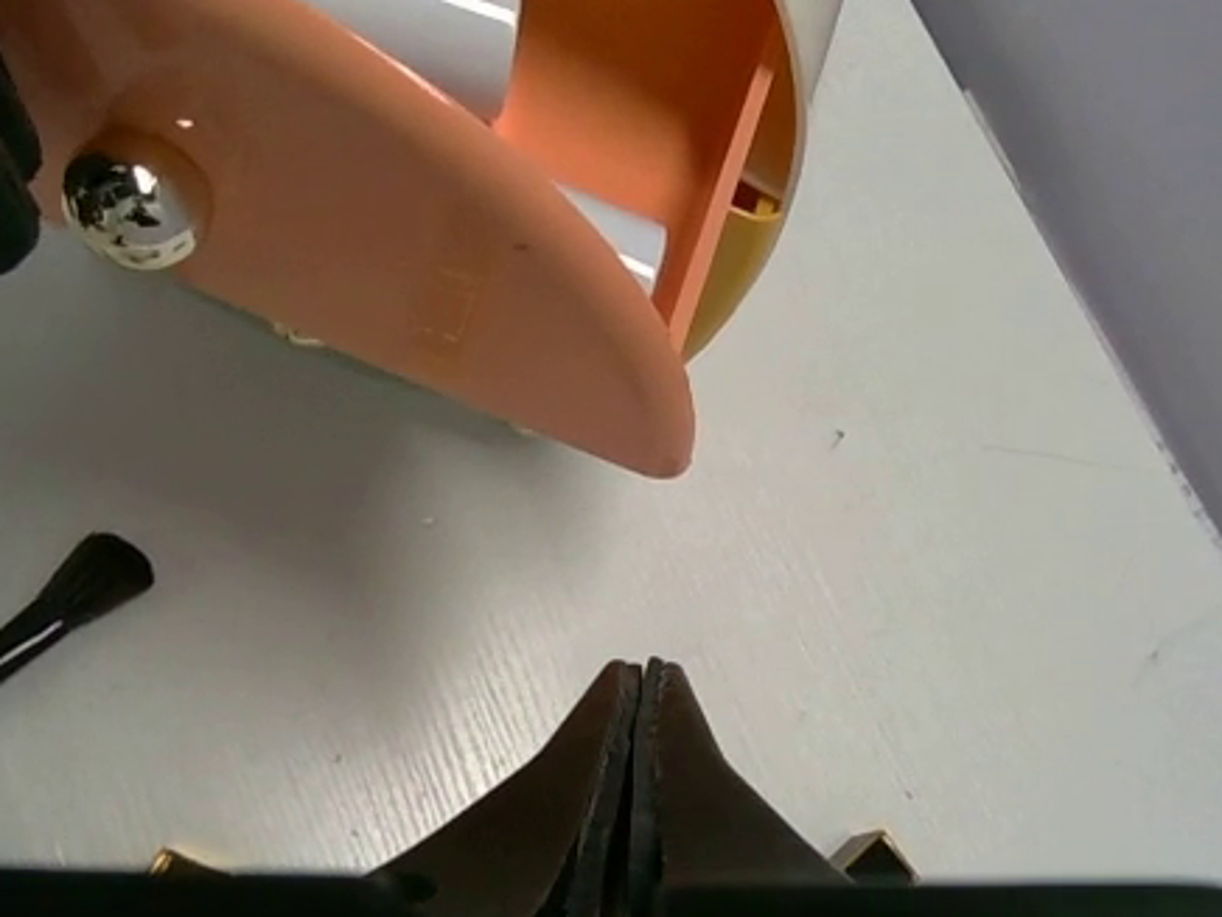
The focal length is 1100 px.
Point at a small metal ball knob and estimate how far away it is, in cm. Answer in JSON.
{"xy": [133, 194], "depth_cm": 17.5}
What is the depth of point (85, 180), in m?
0.174
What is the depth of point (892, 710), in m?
0.435
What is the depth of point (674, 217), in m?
0.249
